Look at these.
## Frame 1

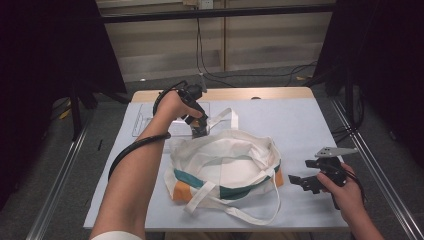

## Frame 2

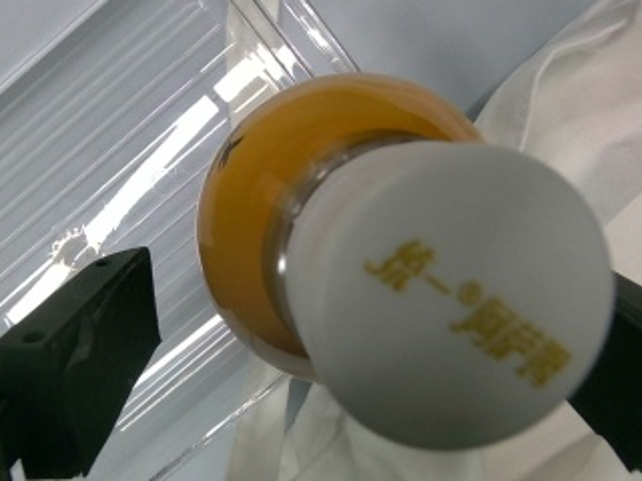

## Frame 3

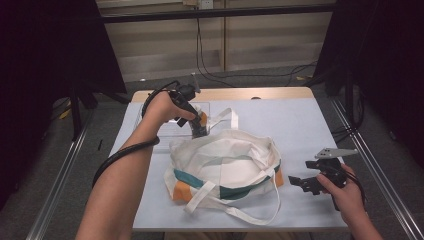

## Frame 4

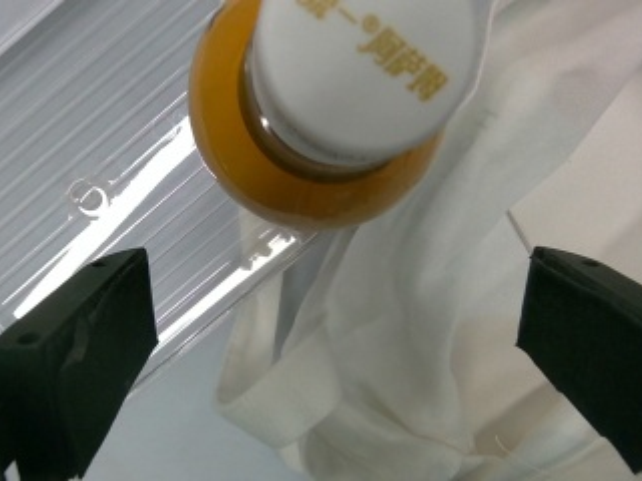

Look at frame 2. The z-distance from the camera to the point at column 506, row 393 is 0.05 m.
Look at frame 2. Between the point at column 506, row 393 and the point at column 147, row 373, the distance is 0.20 m.
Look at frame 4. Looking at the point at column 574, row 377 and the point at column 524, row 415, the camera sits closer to the point at column 574, row 377.
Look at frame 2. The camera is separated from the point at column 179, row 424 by 0.22 m.
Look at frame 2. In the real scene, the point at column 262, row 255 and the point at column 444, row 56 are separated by 0.18 m, point to point.
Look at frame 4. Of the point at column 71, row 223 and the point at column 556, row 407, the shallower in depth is the point at column 71, row 223.
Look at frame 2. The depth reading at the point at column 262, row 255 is 0.07 m.
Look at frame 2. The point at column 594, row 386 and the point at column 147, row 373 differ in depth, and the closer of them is the point at column 594, row 386.
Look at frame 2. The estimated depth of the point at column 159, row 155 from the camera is 0.20 m.
